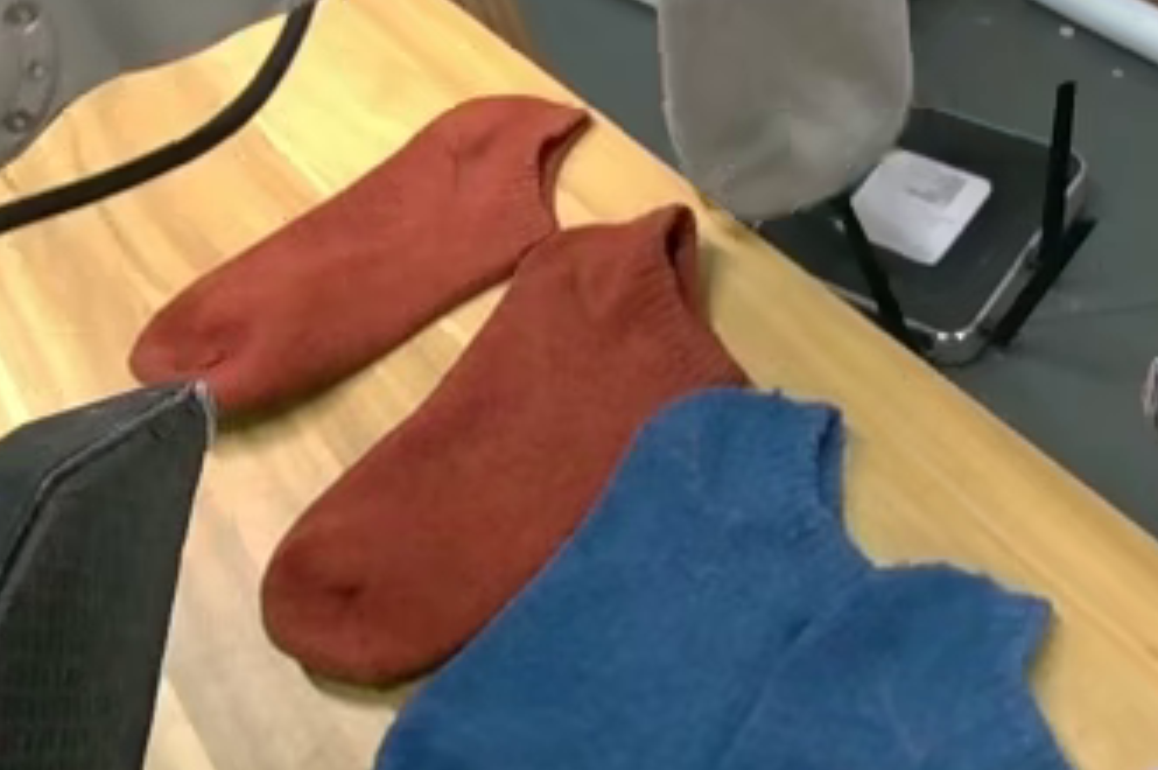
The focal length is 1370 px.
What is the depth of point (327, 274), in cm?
50.5
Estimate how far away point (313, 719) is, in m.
0.39
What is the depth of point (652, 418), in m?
0.42
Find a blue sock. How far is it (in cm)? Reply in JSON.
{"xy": [554, 750], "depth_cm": 35.6}
